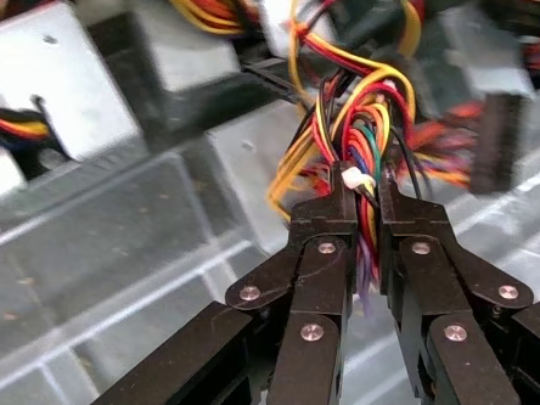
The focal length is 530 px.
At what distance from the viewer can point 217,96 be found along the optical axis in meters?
0.281

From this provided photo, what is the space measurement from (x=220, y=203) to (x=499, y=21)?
22.9cm

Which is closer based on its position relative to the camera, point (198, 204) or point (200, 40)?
point (200, 40)

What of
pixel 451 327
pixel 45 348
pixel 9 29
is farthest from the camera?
pixel 45 348

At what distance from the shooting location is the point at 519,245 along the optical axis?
479mm

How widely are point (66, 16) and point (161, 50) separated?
4.2cm

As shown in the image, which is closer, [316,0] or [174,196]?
[316,0]

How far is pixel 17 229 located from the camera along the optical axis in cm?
37.8

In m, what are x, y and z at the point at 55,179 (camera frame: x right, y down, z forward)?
(-0.084, -0.010, 0.219)

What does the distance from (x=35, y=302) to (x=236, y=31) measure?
0.253 metres

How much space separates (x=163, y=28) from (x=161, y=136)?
0.143 metres

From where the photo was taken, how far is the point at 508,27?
0.272 metres

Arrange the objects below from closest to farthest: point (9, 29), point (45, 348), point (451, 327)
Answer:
point (451, 327) < point (9, 29) < point (45, 348)

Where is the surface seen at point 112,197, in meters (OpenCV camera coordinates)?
(-0.109, -0.004, 0.386)

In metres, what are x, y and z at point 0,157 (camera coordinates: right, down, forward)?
(-0.099, -0.017, 0.206)

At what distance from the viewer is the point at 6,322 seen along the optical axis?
1.260 feet

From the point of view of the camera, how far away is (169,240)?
39.8 centimetres

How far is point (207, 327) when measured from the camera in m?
0.097

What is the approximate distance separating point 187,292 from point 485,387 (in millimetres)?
339

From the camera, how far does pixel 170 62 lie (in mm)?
239

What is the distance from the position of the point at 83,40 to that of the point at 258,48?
0.257 feet

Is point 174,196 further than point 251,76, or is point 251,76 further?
point 174,196

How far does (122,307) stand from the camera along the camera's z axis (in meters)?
0.387
